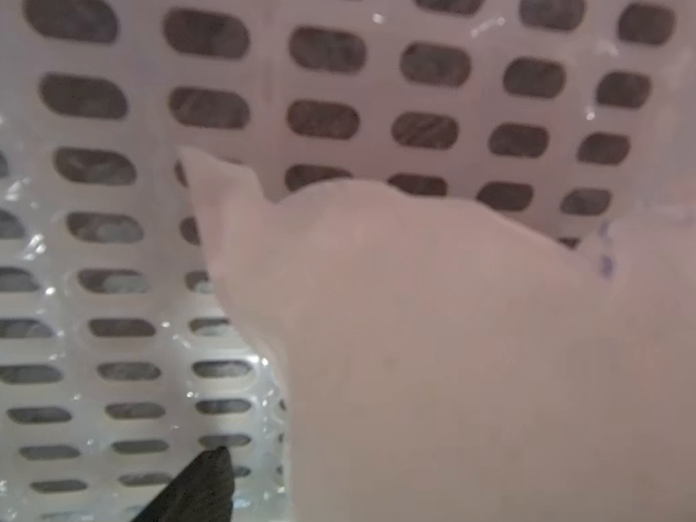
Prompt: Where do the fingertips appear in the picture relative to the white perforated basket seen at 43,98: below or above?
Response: The fingertips appear below the white perforated basket seen at 43,98 in the picture.

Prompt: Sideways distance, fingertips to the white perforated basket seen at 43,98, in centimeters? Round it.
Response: Roughly 5 cm left for the white perforated basket seen at 43,98.

